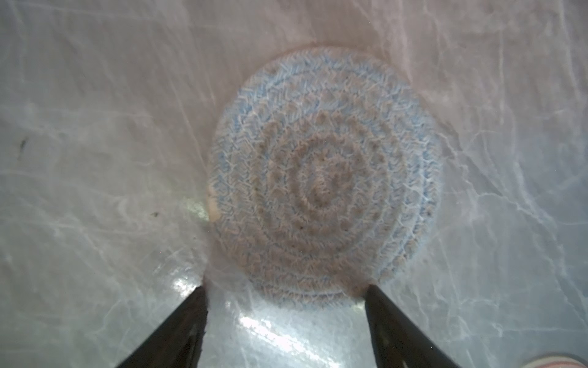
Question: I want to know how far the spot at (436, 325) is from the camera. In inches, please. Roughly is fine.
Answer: Roughly 4 inches from the viewpoint.

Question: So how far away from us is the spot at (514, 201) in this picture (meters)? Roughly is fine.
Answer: I'd say 0.10 meters.

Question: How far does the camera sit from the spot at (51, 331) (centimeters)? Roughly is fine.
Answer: Roughly 9 centimeters.

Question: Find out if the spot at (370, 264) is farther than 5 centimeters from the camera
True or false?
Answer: True

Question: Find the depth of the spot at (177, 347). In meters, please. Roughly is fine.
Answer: Maybe 0.07 meters.

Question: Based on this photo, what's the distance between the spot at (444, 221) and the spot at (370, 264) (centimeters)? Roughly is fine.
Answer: About 4 centimeters, straight-line.

